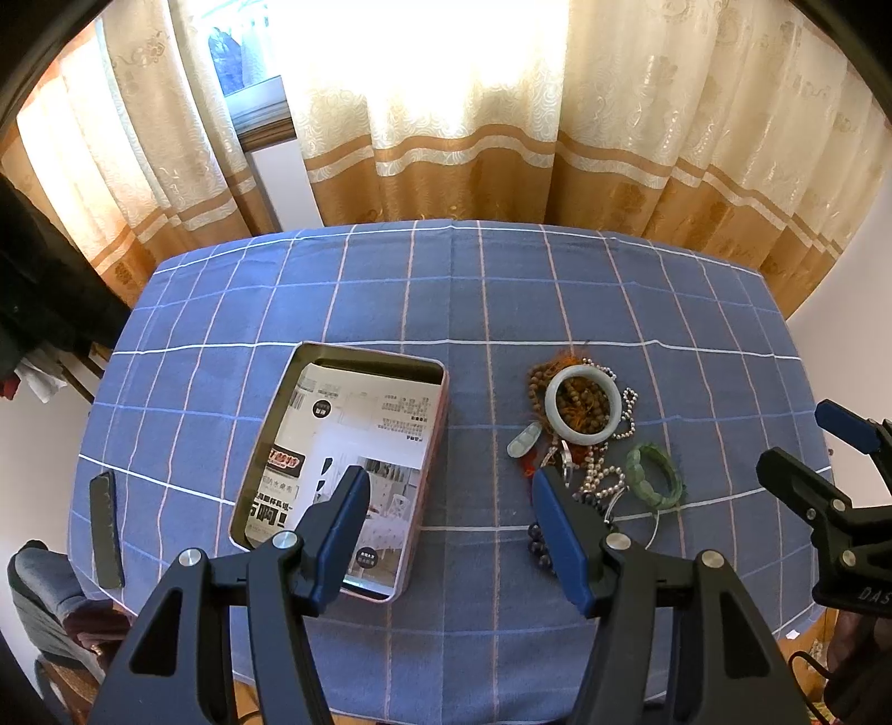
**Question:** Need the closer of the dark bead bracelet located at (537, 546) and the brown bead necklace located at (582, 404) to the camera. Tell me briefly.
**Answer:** The dark bead bracelet sits closer.

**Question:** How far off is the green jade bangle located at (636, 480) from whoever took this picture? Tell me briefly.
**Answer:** 260 millimeters or so.

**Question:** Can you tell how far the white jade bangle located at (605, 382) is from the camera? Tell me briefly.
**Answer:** Depth: 296 millimeters.

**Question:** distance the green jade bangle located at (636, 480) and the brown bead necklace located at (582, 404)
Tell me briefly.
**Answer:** Looks like 87 millimeters.

